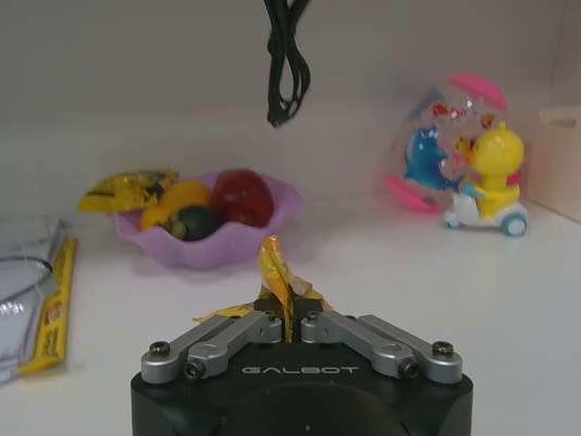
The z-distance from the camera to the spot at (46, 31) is 466 mm.
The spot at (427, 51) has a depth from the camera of 574 mm.
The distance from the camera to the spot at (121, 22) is 480 mm.
